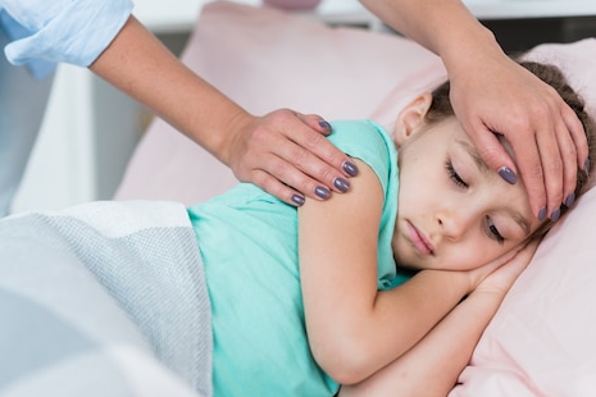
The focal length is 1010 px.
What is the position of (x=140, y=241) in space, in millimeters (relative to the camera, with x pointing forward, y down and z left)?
(1041, 44, 162)

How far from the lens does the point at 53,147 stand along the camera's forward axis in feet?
10.8

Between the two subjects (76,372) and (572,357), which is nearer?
(76,372)

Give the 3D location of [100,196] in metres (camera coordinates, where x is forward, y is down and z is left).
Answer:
(2.78, -0.01, 0.54)

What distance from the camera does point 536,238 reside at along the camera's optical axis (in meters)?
1.21

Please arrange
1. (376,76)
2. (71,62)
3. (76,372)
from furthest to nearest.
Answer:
(376,76), (71,62), (76,372)

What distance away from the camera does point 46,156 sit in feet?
10.8

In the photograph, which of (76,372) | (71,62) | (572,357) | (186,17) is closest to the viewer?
(76,372)

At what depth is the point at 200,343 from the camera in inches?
39.4

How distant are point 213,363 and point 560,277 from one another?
1.23 feet

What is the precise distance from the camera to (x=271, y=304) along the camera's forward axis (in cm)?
107

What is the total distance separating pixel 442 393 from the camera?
1098 millimetres

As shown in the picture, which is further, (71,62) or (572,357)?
(71,62)

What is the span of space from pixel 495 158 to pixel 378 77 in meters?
0.65

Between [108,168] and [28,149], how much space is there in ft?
3.01

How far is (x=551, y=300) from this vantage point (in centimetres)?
105

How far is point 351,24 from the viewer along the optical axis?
2.18m

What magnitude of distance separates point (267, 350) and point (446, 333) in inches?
8.1

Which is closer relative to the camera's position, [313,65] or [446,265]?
[446,265]

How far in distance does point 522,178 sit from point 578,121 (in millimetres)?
94

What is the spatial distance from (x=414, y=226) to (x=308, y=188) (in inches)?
5.5

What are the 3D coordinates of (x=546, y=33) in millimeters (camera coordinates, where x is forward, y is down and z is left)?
(1966, -319, -481)

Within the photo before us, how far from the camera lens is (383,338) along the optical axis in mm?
1027
